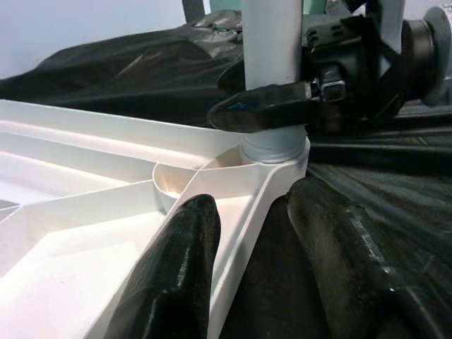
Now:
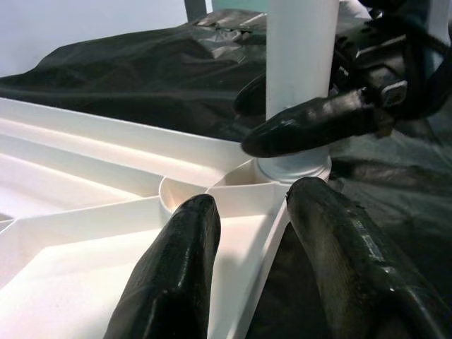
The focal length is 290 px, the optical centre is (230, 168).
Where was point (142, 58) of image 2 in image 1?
[139, 59]
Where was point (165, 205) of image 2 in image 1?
[159, 187]
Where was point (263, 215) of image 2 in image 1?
[250, 194]
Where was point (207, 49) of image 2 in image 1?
[204, 49]
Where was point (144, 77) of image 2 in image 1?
[141, 76]
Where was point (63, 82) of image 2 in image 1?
[64, 83]
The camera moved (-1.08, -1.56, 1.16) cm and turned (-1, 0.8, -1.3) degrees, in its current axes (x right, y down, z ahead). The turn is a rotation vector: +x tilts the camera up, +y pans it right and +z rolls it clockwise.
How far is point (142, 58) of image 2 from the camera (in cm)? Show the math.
In image 1: (139, 59)
Lens distortion: small
Without the rotation = (139, 59) rotated by (1, -0.8, 1.3) degrees = (136, 51)
Shift in y = 51 - 58 = -7 px, too small to triangulate
Depth by eye ~ 39.9 cm
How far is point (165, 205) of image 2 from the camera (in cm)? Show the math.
In image 1: (159, 187)
Lens distortion: small
Without the rotation = (159, 187) rotated by (1, -0.8, 1.3) degrees = (154, 180)
Shift in y = 180 - 205 = -25 px
Pixels from centre = 180 - 168 = 12 px
Depth = (focal length * move down - pixels from centre * move ahead) / shift = (290 * (-1.56) - 12 * 1.16) / (-25) = (-452.4 - 13.92) / (-25) = -466.32 / (-25) = 18.7 cm
